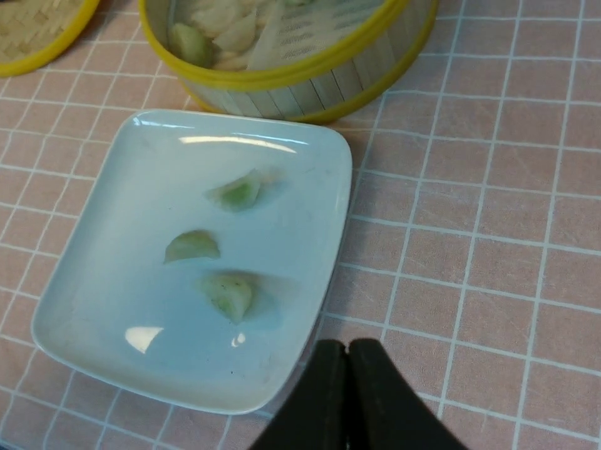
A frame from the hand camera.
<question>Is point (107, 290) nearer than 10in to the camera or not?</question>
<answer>no</answer>
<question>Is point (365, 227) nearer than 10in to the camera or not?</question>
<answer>no</answer>
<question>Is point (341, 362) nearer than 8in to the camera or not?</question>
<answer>yes</answer>
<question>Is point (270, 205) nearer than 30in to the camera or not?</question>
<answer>yes</answer>
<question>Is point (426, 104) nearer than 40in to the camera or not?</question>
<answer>yes</answer>
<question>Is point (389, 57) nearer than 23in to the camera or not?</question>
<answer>yes</answer>
